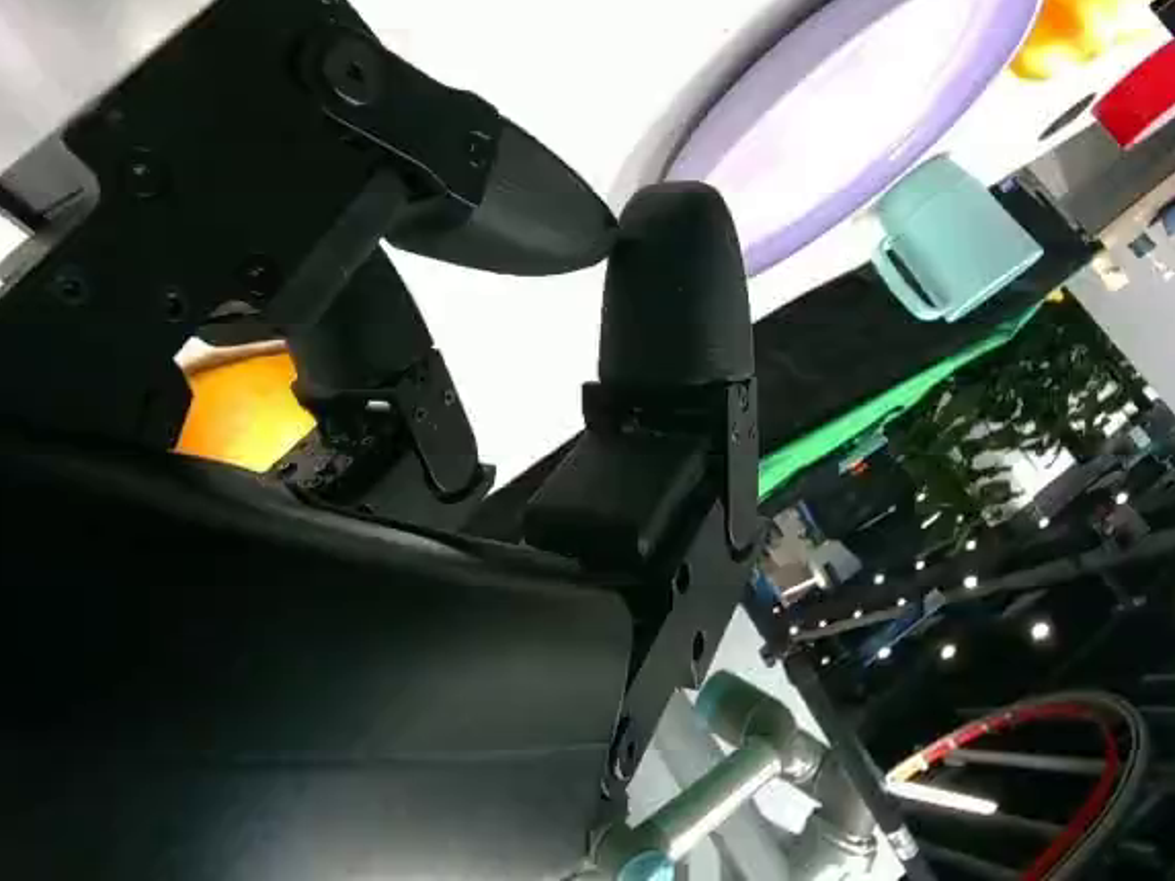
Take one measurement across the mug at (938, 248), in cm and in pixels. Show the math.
Physical span ~ 7.5 cm
Edges: (907, 278), (992, 198)
Apparent span = sqrt((992 - 907)**2 + (278 - 198)**2) = 117 px
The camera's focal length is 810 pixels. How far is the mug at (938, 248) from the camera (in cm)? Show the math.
Distance = focal length * physical span / apparent span = 810 * 7.5 / 117 = 51.9 cm
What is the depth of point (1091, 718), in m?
3.853
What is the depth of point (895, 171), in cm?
41.8
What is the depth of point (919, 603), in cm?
470.4
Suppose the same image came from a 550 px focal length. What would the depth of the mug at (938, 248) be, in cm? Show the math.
Distance = focal length * physical span / apparent span = 550 * 7.5 / 117 = 35.3 cm
